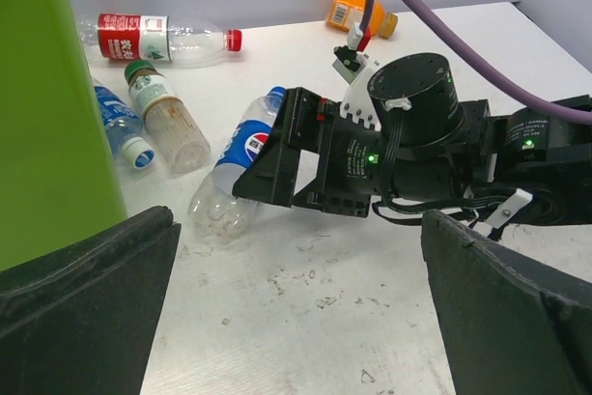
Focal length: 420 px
Q1. If a grasp were aimed at the exact centre of this view, on which side of the tall lime-green plastic bin seen at (x=13, y=187) would the gripper close, left or right?
A1. right

Q2. Is the claim 'the bottle seen at (x=181, y=141) is not on the left side of the photo' correct?
A2. no

